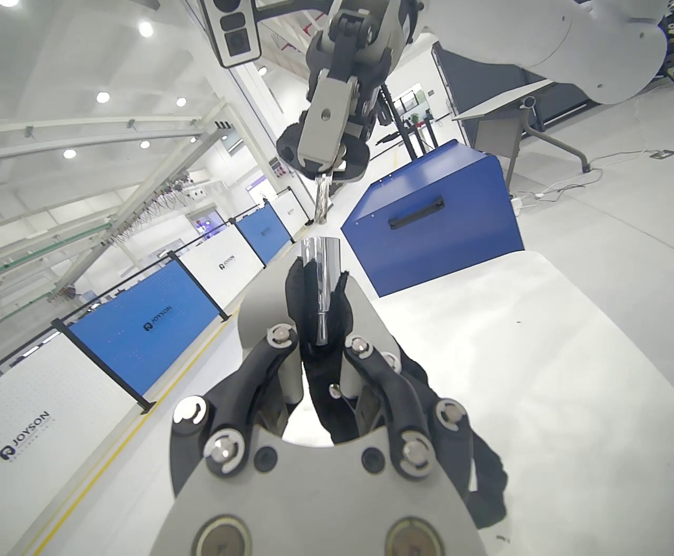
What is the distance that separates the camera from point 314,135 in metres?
0.141

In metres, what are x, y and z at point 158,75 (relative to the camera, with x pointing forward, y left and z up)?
(3.621, 2.530, 3.184)

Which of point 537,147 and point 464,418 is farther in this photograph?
point 537,147

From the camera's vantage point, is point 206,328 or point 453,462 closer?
point 453,462

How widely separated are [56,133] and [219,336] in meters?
3.562

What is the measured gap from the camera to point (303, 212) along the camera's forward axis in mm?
6604

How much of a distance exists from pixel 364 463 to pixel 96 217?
6.952 metres

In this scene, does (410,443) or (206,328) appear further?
(206,328)

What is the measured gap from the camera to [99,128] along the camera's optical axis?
3.546 meters

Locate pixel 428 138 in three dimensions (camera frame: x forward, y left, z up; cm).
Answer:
(461.1, -198.8, 270.0)

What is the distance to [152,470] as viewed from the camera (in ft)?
5.131

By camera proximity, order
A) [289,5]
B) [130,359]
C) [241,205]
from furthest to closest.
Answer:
[241,205]
[130,359]
[289,5]

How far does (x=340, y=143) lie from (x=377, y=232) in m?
0.569

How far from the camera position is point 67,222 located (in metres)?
4.554

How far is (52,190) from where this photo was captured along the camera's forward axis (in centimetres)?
389.1

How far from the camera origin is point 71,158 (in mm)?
3680

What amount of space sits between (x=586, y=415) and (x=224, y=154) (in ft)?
22.860

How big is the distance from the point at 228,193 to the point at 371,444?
7.086 m

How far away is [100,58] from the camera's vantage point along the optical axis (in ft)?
9.185

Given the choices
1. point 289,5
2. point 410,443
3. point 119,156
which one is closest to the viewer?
point 410,443

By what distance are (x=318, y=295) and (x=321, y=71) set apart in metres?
0.129

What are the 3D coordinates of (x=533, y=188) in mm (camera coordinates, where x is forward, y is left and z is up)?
(2048, -1790, 797)

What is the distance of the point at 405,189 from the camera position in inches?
28.13
